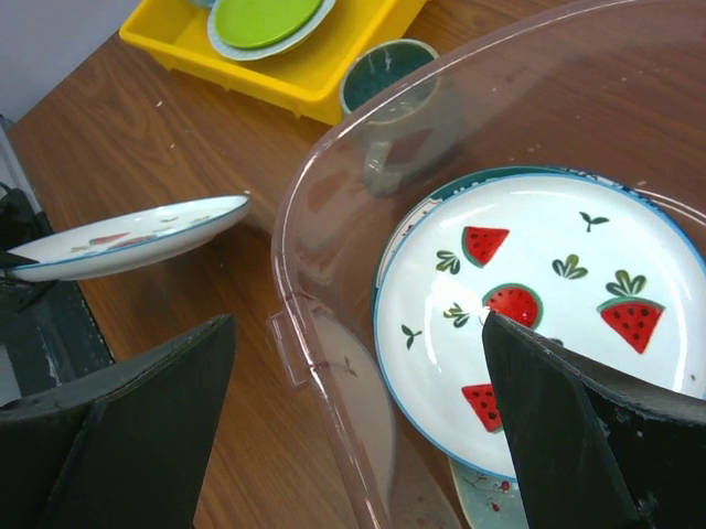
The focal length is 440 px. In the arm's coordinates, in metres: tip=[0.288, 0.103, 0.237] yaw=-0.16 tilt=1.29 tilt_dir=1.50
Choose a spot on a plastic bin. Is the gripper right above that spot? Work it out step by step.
Plastic bin: at (589, 85)
Going straight down, the gripper lands at: (431, 387)
Error right in the image ≈ 0.156 m
Error up in the image ≈ 0.276 m
Image right, in the arm's axes = (cos(yaw), sin(yaw)) = (cos(-0.16), sin(-0.16)) = (0.987, -0.159)
Image up, in the arm's axes = (-sin(yaw), cos(yaw)) = (0.159, 0.987)
Move = error right * image right + error up * image up = 0.156 * (0.987, -0.159) + 0.276 * (0.159, 0.987) = (0.198, 0.248) m
Goal = tip + move = (0.288, 0.103) + (0.198, 0.248) = (0.486, 0.351) m
Distance to move = sqrt(0.198^2 + 0.248^2) = 0.317 m
Lined up (within 0.02 m)? 0.317 >= 0.02, so no
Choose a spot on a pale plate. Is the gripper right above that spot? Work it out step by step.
Pale plate: at (94, 254)
Going straight down, the gripper lands at: (431, 387)
Error right in the image ≈ -0.192 m
Error up in the image ≈ 0.075 m
Image right, in the arm's axes = (cos(yaw), sin(yaw)) = (cos(-0.16), sin(-0.16)) = (0.987, -0.159)
Image up, in the arm's axes = (-sin(yaw), cos(yaw)) = (0.159, 0.987)
Move = error right * image right + error up * image up = -0.192 * (0.987, -0.159) + 0.075 * (0.159, 0.987) = (-0.178, 0.105) m
Goal = tip + move = (0.288, 0.103) + (-0.178, 0.105) = (0.110, 0.208) m
Distance to move = sqrt((-0.178)^2 + 0.105^2) = 0.207 m
Lined up (within 0.02 m)? 0.207 >= 0.02, so no
